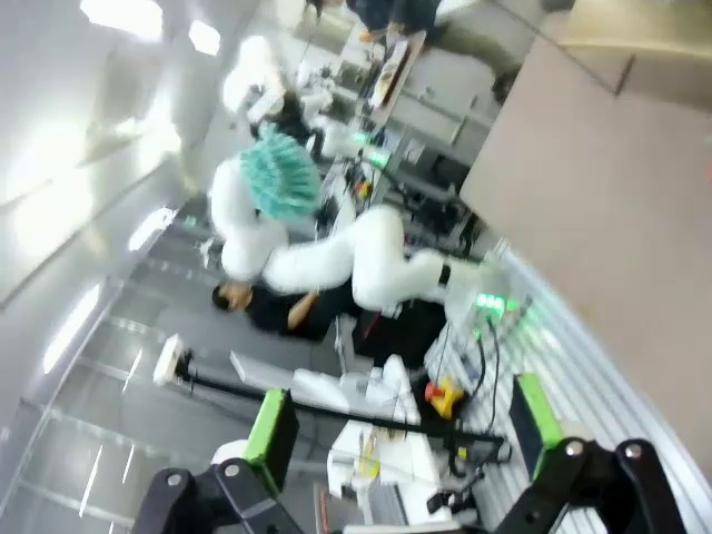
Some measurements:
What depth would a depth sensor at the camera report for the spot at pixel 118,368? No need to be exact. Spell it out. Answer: Two thousand nine hundred four millimetres.
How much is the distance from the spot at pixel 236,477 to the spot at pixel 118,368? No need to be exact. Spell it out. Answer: Three thousand five hundred twenty-nine millimetres.
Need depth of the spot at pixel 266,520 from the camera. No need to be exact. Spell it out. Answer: Eighty-four millimetres.
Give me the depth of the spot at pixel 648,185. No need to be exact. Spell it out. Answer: Five hundred thirty-three millimetres.
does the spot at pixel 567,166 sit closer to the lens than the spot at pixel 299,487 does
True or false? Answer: True.
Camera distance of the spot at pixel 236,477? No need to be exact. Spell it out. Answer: Ninety-six millimetres.
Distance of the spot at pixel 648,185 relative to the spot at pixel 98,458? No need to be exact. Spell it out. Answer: Three thousand three hundred fifty-six millimetres.
